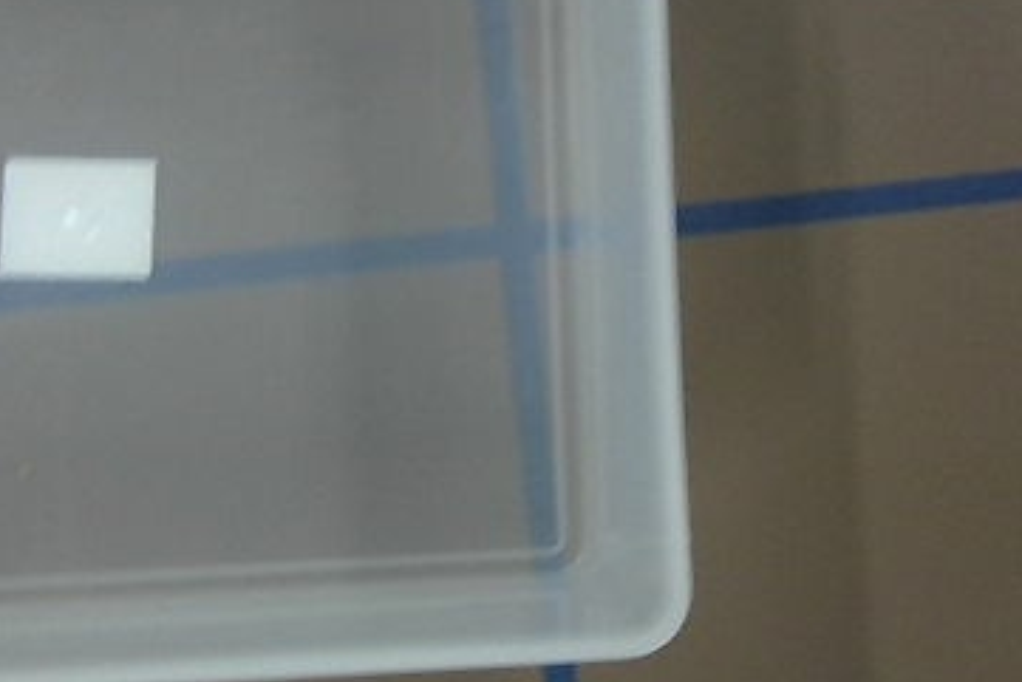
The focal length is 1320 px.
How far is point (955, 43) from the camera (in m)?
0.426
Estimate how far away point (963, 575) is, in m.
0.408
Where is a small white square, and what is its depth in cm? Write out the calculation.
Pixel: (75, 216)
Edge pixels: (2, 218), (154, 222)
Size in the image = √((154 - 2)² + (222 - 218)²) = 152 px
Physical size ≈ 4.6 cm
Depth = focal length · physical size / size in the image = 1320 · 4.6 / 152 = 39.9 cm
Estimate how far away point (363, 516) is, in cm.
39.8
